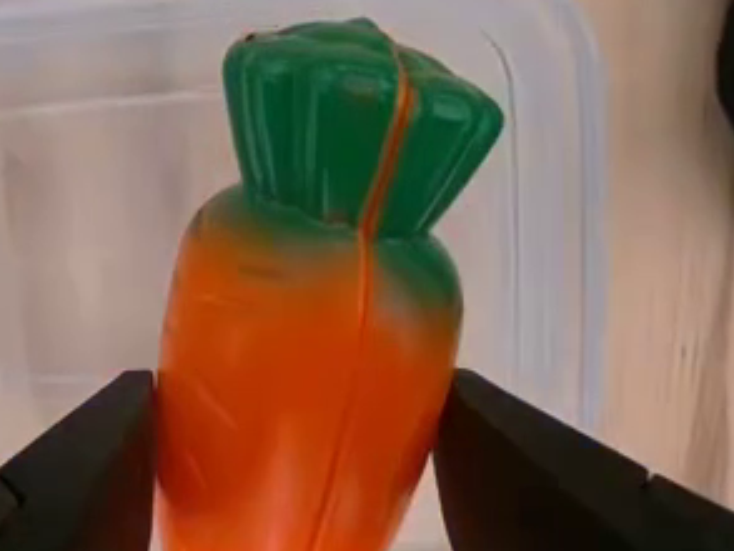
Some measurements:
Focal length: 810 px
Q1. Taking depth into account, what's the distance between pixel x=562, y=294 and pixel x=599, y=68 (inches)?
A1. My estimate is 2.1 in.

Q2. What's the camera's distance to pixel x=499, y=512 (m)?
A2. 0.090 m or so.

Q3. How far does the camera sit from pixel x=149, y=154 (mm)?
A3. It's roughly 203 mm from the lens.

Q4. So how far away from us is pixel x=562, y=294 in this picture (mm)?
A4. That's 210 mm.

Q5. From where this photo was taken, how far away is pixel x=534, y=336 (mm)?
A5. Depth: 213 mm.

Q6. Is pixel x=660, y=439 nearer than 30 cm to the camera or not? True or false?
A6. true

